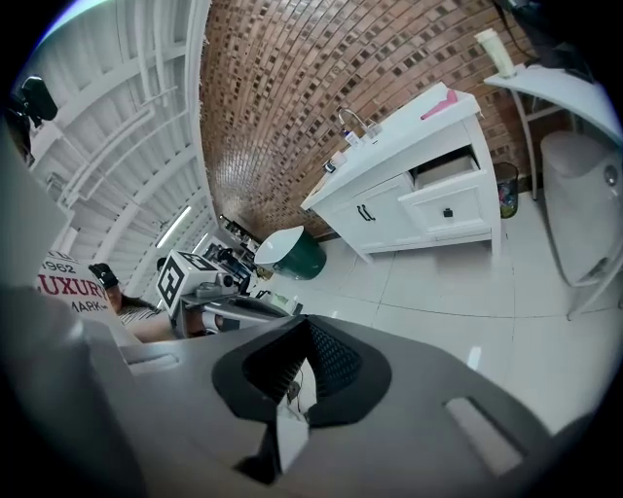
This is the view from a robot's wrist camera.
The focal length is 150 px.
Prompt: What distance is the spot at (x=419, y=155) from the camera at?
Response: 44 cm.

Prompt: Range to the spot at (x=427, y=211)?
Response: 43 cm.

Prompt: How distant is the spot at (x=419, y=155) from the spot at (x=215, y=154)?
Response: 267 cm.

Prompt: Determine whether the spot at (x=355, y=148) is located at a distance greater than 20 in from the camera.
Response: Yep.

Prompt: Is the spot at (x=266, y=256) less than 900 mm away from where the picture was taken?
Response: Nope.

